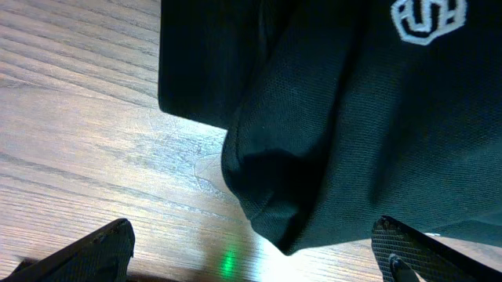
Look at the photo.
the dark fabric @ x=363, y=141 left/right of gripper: right
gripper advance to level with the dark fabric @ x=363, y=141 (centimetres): 4
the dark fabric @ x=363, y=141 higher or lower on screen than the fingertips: higher
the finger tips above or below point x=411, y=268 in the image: above
